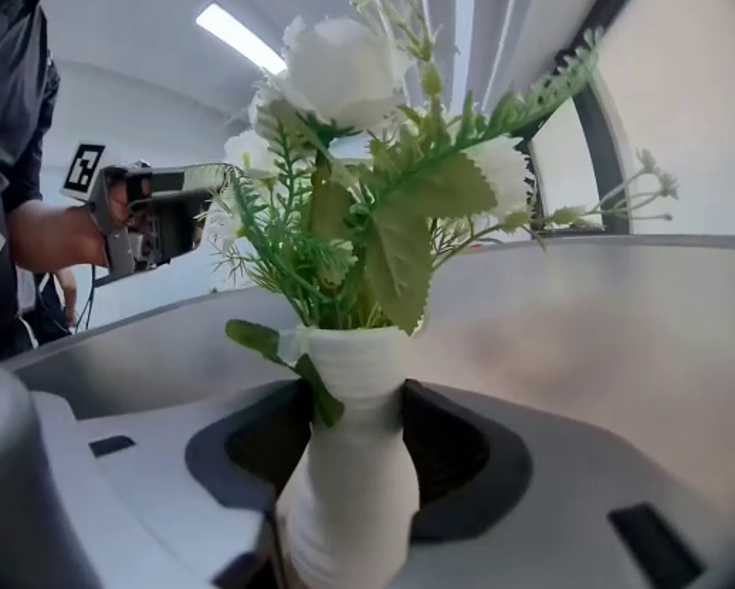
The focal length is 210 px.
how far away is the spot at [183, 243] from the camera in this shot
about 7.7 inches
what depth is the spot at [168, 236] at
about 7.2 inches
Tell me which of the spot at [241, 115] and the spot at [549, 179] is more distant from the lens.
the spot at [241, 115]
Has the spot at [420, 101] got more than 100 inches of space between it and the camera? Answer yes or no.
no
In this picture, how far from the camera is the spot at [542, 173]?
about 44.2 inches
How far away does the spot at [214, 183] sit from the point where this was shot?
about 6.7 inches
